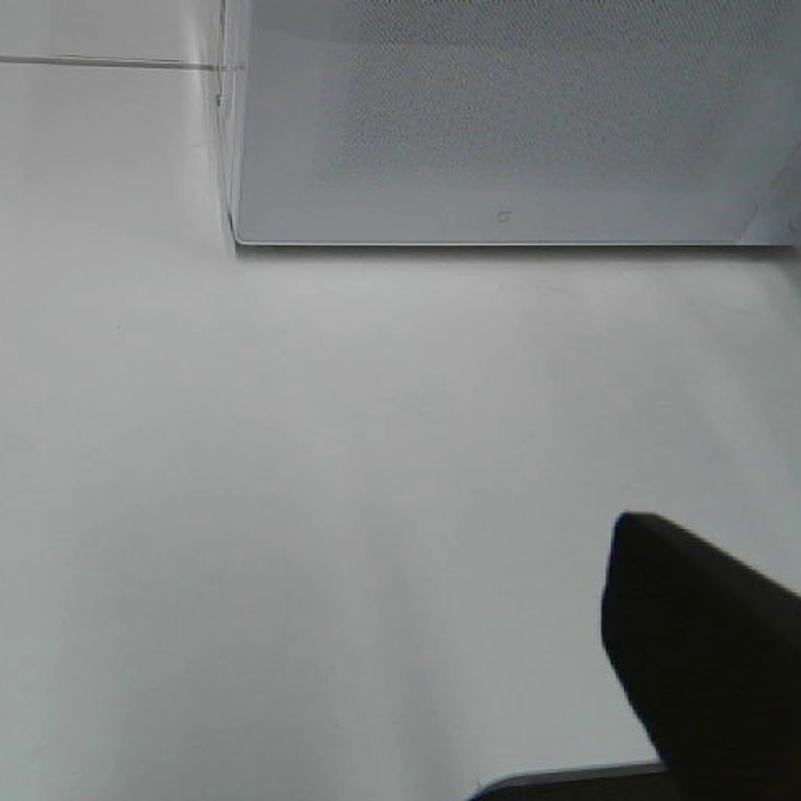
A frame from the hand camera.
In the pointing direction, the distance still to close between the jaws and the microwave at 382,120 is 0.379 meters.
